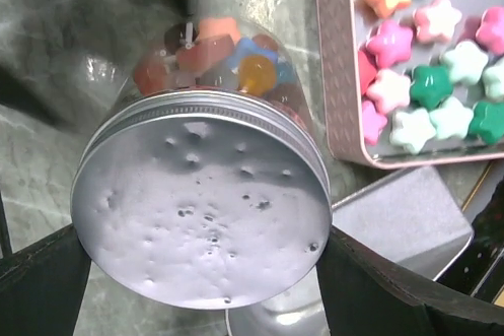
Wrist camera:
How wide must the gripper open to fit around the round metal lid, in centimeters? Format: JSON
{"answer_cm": 7.7}
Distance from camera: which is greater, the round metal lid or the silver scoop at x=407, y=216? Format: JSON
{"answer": "silver scoop"}
